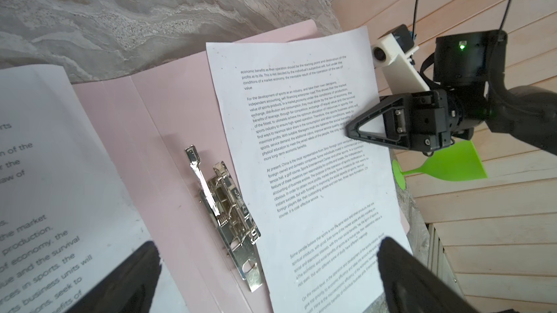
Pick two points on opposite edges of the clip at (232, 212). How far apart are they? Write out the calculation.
Real span ~ 2.9 cm
Endpoints: (214, 222), (246, 206)
Span in pixels = sqrt((246 - 214)**2 + (222 - 206)**2) = 36 px
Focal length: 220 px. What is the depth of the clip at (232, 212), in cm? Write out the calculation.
Depth = focal length * real span / span in pixels = 220 * 2.9 / 36 = 17.7 cm
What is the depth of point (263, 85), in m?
0.251
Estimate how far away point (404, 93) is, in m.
0.302
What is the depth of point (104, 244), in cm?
14.0
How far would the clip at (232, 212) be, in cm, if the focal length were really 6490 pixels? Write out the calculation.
Depth = focal length * real span / span in pixels = 6490 * 2.9 / 36 = 522.8 cm
